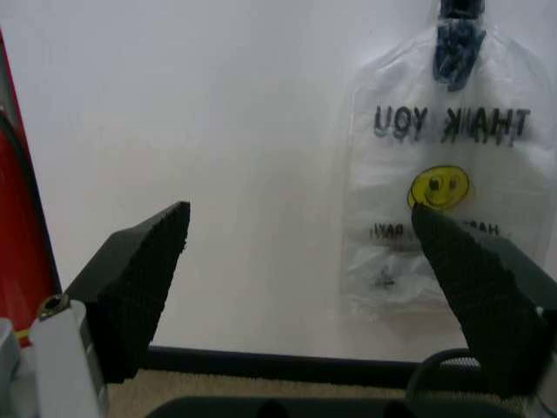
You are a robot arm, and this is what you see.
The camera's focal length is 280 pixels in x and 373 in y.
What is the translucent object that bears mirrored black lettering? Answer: It is a plastic bag.
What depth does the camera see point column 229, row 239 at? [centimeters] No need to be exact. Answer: approx. 58 cm
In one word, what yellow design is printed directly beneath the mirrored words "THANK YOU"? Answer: Smiley
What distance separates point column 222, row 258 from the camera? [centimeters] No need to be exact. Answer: approx. 59 cm
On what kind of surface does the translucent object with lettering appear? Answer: A flat white surface
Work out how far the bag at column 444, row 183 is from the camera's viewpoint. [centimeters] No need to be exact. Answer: approx. 47 cm
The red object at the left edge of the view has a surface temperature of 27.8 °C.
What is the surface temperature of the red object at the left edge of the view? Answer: The surface temperature of the red object is 27.8 °C.
